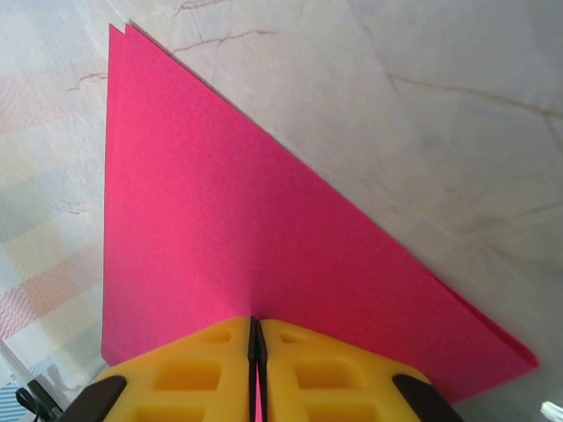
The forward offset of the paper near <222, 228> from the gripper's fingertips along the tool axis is 5 mm.
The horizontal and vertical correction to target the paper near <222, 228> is 8 mm left and 28 mm up.
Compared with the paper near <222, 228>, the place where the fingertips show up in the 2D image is lower.
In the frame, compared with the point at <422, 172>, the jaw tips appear lower.
